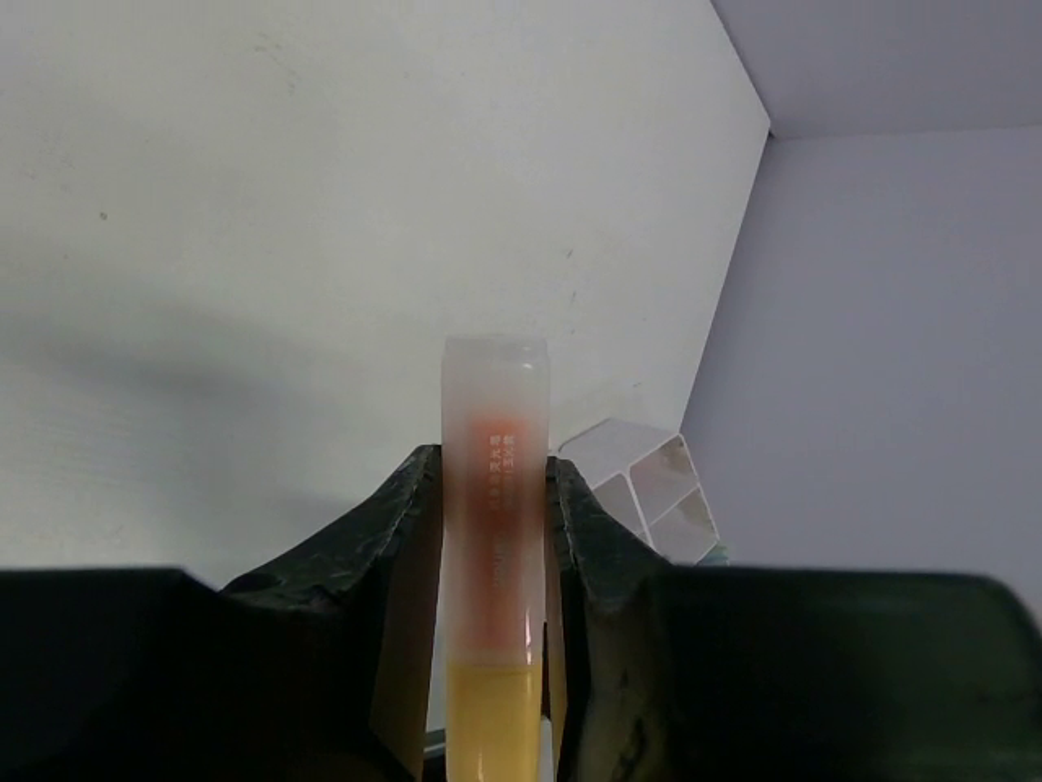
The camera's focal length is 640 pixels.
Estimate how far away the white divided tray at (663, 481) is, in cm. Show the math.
Real size ≈ 14.9 cm
Edges: (603, 423), (709, 553)
Size in the image = sqrt((709 - 603)^2 + (553 - 423)^2) = 168 px
Distance = focal length * real size / size in the image = 640 * 14.9 / 168 = 56.8 cm
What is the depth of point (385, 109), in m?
0.361
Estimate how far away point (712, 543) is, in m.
0.574
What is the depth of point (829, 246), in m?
0.727
